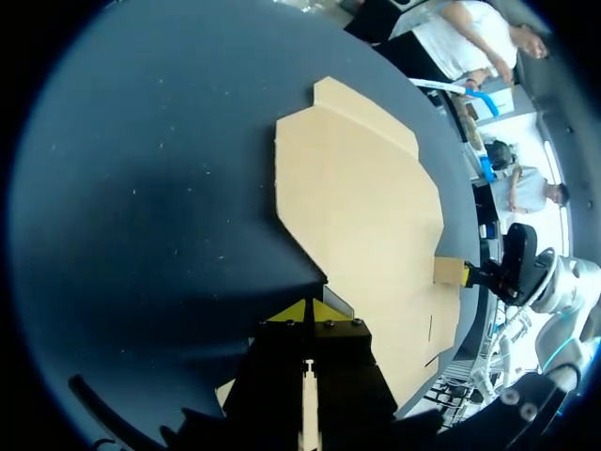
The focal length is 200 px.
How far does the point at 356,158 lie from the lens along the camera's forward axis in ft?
0.553

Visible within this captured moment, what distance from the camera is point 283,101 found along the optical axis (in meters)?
0.134

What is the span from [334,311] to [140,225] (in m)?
0.114

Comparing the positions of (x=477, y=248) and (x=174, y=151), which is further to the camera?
(x=477, y=248)

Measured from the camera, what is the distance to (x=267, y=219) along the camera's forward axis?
119mm

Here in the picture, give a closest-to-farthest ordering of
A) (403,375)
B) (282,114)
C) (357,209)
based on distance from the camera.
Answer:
(282,114), (357,209), (403,375)

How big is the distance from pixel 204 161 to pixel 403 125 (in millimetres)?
267

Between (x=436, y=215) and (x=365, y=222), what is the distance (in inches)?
6.74

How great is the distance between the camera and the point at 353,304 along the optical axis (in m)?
0.147

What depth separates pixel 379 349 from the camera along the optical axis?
6.42 inches

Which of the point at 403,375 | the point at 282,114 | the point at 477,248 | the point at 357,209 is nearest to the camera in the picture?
the point at 282,114

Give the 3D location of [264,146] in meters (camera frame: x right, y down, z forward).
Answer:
(-0.030, -0.058, 0.122)

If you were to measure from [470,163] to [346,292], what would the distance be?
165.6 cm

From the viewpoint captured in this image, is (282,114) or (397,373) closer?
(282,114)

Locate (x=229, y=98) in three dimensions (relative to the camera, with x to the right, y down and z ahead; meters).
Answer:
(-0.057, -0.097, 0.110)

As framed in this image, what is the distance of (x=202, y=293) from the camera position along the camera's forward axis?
9.3 cm

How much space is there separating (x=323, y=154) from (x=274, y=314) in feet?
0.397

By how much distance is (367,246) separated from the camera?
6.44 inches

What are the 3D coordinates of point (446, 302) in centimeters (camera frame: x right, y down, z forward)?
(23.0, 11.7, 25.8)

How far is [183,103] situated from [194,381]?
0.585 feet

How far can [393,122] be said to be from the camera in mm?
220

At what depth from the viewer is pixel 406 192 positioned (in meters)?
0.211

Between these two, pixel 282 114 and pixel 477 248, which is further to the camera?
pixel 477 248
